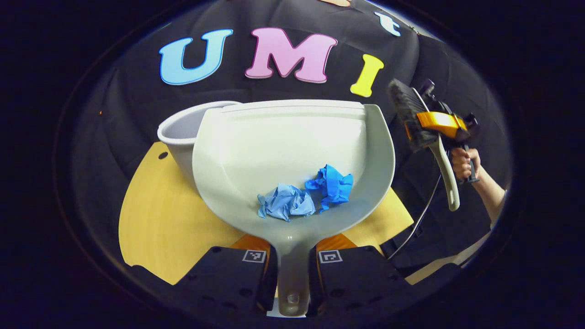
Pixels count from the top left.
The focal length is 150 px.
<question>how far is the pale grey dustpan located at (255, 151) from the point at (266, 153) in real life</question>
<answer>Around 1.1 centimeters, point to point.</answer>
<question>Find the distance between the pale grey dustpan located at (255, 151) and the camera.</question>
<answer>13.0 centimeters or so.</answer>
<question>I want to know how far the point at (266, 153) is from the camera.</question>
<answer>13.0 centimeters, roughly.</answer>
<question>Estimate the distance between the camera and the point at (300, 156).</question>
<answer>Approximately 13.0 centimeters.</answer>
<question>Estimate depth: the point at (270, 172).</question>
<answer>Around 13.1 centimeters.</answer>
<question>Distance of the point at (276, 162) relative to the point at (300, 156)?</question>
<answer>Around 2.3 centimeters.</answer>
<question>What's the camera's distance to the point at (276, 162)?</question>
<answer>About 13.1 centimeters from the camera.</answer>
